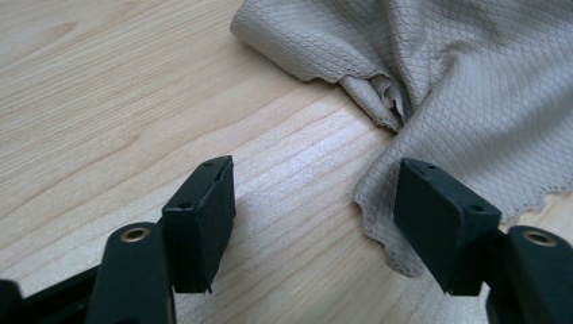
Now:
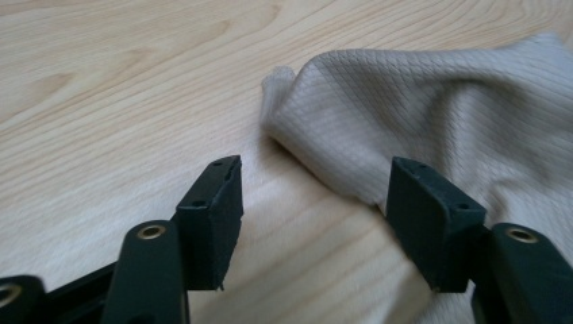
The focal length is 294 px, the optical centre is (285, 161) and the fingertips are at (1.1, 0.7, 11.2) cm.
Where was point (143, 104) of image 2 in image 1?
[136, 37]
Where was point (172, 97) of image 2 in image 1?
[160, 30]
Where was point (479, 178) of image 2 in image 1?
[431, 45]
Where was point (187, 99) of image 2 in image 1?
[172, 30]
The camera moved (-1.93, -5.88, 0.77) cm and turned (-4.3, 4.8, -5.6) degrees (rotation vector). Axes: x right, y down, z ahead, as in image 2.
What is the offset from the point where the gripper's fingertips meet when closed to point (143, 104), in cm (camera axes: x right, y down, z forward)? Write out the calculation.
In image 1: (136, 37)
Lens distortion: small
Without the rotation = (136, 37) rotated by (4.3, -4.8, 5.6) degrees = (112, -13)
Shift in y = -13 - 104 = -117 px
Pixels from centre = -13 - 161 = -174 px
Depth = (focal length · move down - pixels from centre · move ahead) / shift = (294 · (-5.88) - (-174) · 0.77) / (-117) = (-1728.72 - (-133.98)) / (-117) = -1594.74 / (-117) = 13.6 cm
Right of the camera = (x - centre x) · depth / focal length = (143 - 285) · 13.6 / 294 = -6.6 cm
Down from the camera = (y - centre y) · depth / focal length = (104 - 161) · 13.6 / 294 = -2.6 cm
From the fingertips = (right, down, depth) - fingertips = (-6.6, -2.6, 13.6) - (1.1, 0.7, 11.2) = (-7.7, -3.3, 2.4) cm
Between the fingers? no
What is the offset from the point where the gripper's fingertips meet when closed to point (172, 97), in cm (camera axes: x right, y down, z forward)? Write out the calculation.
In image 1: (160, 30)
Lens distortion: small
Without the rotation = (160, 30) rotated by (4.3, -4.8, 5.6) degrees = (140, -17)
Shift in y = -17 - 97 = -114 px
Pixels from centre = -17 - 161 = -178 px
Depth = (focal length · move down - pixels from centre · move ahead) / shift = (294 · (-5.88) - (-178) · 0.77) / (-114) = (-1728.72 - (-137.06)) / (-114) = -1591.66 / (-114) = 14.0 cm
Right of the camera = (x - centre x) · depth / focal length = (172 - 285) · 14.0 / 294 = -5.4 cm
Down from the camera = (y - centre y) · depth / focal length = (97 - 161) · 14.0 / 294 = -3.0 cm
From the fingertips = (right, down, depth) - fingertips = (-5.4, -3.0, 14.0) - (1.1, 0.7, 11.2) = (-6.5, -3.7, 2.8) cm
Between the fingers? no
